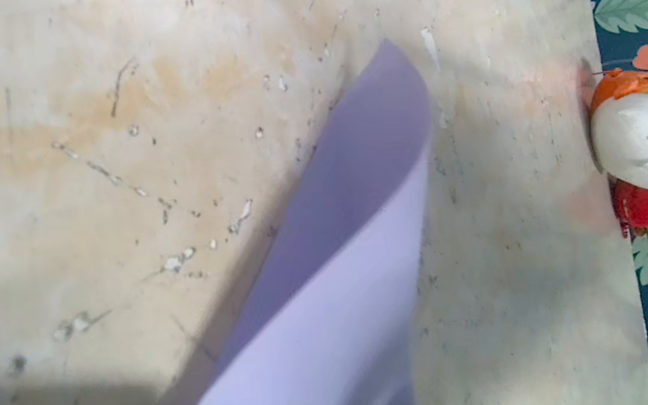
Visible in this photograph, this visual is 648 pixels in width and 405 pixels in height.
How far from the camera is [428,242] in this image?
184 mm

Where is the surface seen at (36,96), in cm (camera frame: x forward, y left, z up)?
(7.1, 4.6, 1.6)

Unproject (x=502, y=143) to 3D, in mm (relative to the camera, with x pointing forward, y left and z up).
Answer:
(271, -81, 27)

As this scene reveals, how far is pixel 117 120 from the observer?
83 millimetres

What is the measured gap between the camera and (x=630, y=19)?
1.945 feet

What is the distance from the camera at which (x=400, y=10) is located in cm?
18.5

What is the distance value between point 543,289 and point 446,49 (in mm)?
140

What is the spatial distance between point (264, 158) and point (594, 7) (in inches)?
23.30

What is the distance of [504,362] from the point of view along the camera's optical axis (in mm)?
237

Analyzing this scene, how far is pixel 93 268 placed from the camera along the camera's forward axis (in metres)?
0.077

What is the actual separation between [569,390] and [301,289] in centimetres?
24.3

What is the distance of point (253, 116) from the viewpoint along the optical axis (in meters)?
0.113

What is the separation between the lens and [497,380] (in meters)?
0.226

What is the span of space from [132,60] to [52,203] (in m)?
0.030

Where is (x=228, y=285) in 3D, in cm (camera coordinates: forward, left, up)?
(10.1, 2.0, -1.6)

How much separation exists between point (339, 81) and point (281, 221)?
47 millimetres

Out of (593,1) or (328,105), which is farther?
(593,1)

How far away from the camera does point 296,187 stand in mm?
123

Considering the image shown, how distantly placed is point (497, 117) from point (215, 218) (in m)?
0.201

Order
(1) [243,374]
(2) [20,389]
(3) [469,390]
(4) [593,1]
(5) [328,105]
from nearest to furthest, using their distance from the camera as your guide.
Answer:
(2) [20,389]
(1) [243,374]
(5) [328,105]
(3) [469,390]
(4) [593,1]

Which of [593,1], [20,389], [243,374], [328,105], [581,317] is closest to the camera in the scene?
[20,389]

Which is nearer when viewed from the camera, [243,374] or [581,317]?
[243,374]
